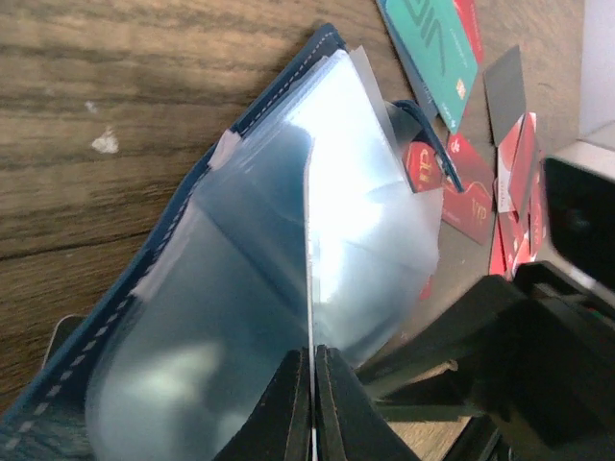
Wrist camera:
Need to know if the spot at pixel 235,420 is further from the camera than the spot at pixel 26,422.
yes

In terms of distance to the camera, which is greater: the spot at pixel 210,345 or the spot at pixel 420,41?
the spot at pixel 420,41

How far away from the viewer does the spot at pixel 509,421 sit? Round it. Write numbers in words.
sixteen centimetres

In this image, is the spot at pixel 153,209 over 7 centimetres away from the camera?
yes

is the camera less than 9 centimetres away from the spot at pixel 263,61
no

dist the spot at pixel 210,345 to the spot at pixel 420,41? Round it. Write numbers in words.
sixteen centimetres

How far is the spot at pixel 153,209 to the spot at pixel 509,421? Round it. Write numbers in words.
sixteen centimetres

